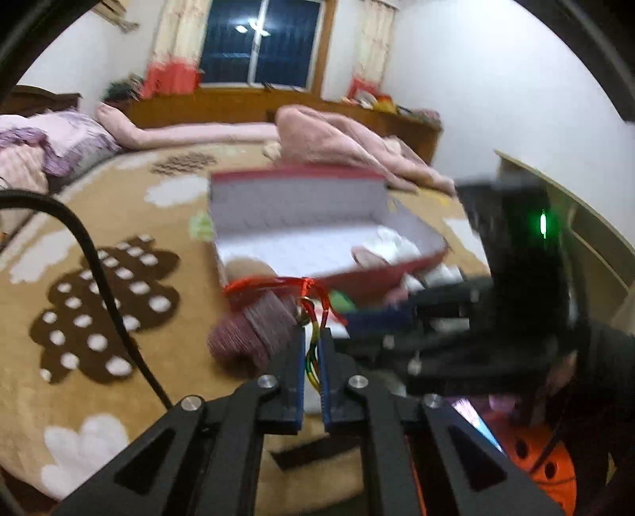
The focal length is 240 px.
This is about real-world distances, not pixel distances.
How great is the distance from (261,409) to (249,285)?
0.10m

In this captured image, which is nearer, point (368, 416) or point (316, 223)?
point (368, 416)

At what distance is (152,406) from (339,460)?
139 mm

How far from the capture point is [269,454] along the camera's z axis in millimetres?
126

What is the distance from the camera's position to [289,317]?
16.1 centimetres

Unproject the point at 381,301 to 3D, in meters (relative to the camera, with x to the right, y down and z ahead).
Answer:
(0.082, 0.032, 0.258)

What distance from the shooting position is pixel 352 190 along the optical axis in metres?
0.36

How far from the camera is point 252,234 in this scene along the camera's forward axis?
1.066 ft

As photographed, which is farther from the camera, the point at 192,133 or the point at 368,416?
the point at 192,133

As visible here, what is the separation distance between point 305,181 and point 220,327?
0.763ft

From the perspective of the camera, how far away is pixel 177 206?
0.40 meters

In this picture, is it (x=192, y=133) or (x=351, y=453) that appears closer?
(x=351, y=453)

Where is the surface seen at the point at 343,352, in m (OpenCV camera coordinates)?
(0.023, 0.050, 0.144)

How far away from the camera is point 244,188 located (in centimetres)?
28.9

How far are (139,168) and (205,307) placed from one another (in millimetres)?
683

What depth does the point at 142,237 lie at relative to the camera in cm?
30.5

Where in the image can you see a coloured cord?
(312,359)

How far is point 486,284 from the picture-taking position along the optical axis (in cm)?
14.1
